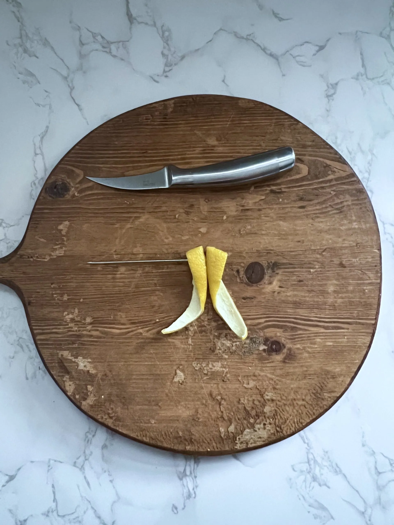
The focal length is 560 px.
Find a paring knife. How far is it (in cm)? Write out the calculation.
Location: (209, 172)
Edges: (91, 180), (294, 161)
Size in the image = √((294 − 91)² + (180 − 161)²) = 204 px
Actual size ≈ 17.9 cm
Distance = focal length × actual size ÷ size in the image = 560 × 17.9 ÷ 204 = 49.1 cm
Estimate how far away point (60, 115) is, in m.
0.549
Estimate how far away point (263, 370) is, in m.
0.482
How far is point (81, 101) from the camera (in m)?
0.550
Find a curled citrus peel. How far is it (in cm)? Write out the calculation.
Location: (223, 292)
Edges: (207, 246), (242, 339)
Size in the image = √((242 − 207)² + (339 − 246)²) = 99 px
Actual size ≈ 8.6 cm
Distance = focal length × actual size ÷ size in the image = 560 × 8.6 ÷ 99 = 48.6 cm
